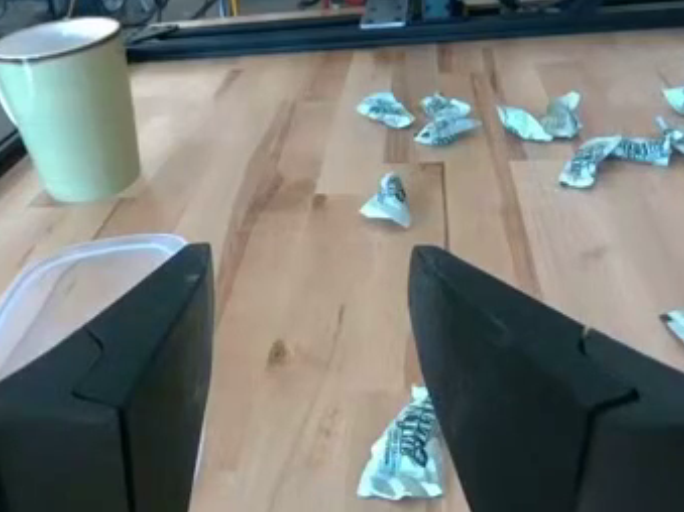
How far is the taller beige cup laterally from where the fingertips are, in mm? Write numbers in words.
One hundred twenty-four millimetres to the left.
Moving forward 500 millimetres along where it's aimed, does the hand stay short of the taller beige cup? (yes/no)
No.
